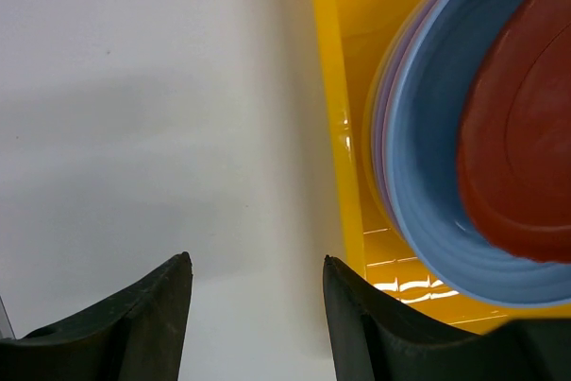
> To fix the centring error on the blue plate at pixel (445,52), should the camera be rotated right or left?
Right
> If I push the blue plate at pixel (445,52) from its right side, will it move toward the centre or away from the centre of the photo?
Toward the centre
